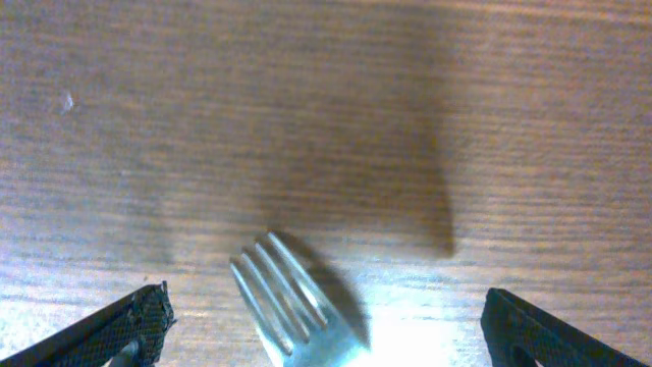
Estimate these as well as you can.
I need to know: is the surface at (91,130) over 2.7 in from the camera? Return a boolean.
true

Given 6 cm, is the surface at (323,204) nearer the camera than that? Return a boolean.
false

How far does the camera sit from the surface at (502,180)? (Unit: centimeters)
11.2 cm

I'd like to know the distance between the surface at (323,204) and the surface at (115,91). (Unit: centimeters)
7.6 cm

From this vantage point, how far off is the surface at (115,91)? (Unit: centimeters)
10.4 cm

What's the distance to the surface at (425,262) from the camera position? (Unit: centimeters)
11.4 cm

